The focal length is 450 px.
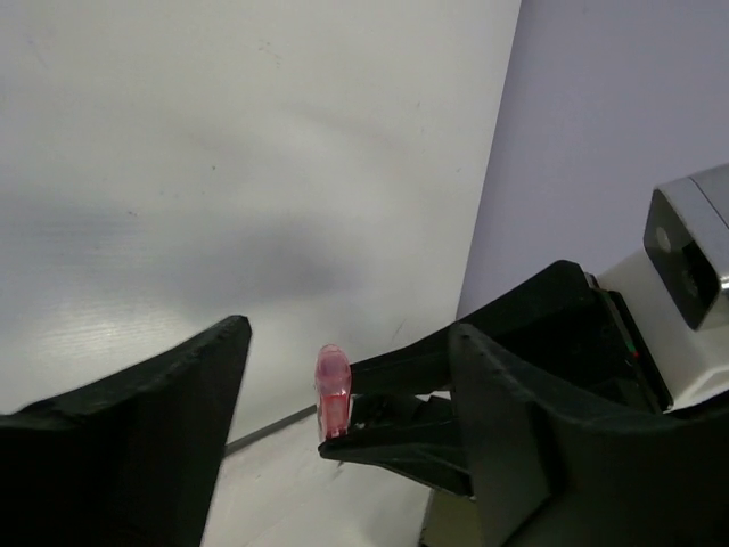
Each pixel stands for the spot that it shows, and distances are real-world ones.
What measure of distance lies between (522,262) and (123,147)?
733 mm

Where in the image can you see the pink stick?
(332, 391)

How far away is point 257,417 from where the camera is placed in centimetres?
49.6

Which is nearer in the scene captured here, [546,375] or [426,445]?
[546,375]

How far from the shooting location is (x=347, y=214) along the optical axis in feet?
1.75

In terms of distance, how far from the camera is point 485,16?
68.9 centimetres

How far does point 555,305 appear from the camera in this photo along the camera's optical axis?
178 mm

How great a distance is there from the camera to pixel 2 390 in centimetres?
28.5

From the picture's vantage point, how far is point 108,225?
1.025 ft

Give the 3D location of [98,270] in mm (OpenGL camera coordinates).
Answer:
(-189, 5, -314)

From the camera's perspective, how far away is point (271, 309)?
0.47 metres

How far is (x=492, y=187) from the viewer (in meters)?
0.88

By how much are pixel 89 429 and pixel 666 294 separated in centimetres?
18.9

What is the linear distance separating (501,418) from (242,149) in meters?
0.35

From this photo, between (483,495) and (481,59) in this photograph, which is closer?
(483,495)

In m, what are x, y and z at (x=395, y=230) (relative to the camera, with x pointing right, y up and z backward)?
(0.044, 0.066, -0.632)

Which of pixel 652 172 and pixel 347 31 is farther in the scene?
pixel 652 172

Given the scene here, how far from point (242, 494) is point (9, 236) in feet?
1.19
